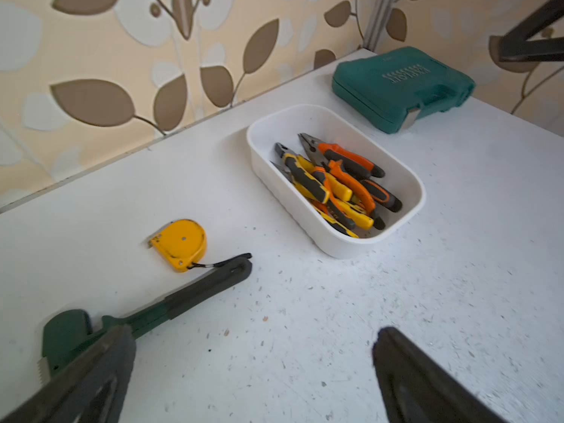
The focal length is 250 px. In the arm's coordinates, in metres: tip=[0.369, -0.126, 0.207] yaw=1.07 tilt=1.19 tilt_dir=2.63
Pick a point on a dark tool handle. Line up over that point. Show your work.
Dark tool handle: at (355, 170)
Spot straight below the gripper: (251, 396)
Error right in the picture ≈ 0.146 m
Error up in the picture ≈ 0.239 m
Picture right, in the arm's axes = (cos(yaw), sin(yaw)) = (cos(1.07), sin(1.07)) = (0.480, 0.877)
Picture up, in the arm's axes = (-sin(yaw), cos(yaw)) = (-0.877, 0.480)
Move = error right × picture right + error up × picture up = 0.146 × (0.480, 0.877) + 0.239 × (-0.877, 0.480) = (-0.140, 0.243) m
New position = tip + move = (0.369, -0.126) + (-0.140, 0.243) = (0.229, 0.117) m
Distance to move = √((-0.140)² + 0.243²) = 0.280 m
Lined up before moving (within 0.02 m)? 0.280 ≥ 0.02, so no
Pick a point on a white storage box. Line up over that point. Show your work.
White storage box: at (313, 119)
Spot straight below the gripper: (251, 396)
Error right in the picture ≈ 0.105 m
Error up in the picture ≈ 0.365 m
Picture right, in the arm's axes = (cos(yaw), sin(yaw)) = (cos(1.07), sin(1.07)) = (0.480, 0.877)
Picture up, in the arm's axes = (-sin(yaw), cos(yaw)) = (-0.877, 0.480)
Move = error right × picture right + error up × picture up = 0.105 × (0.480, 0.877) + 0.365 × (-0.877, 0.480) = (-0.270, 0.267) m
New position = tip + move = (0.369, -0.126) + (-0.270, 0.267) = (0.099, 0.141) m
Distance to move = √((-0.270)² + 0.267²) = 0.380 m
Lined up before moving (within 0.02 m)? 0.380 ≥ 0.02, so no
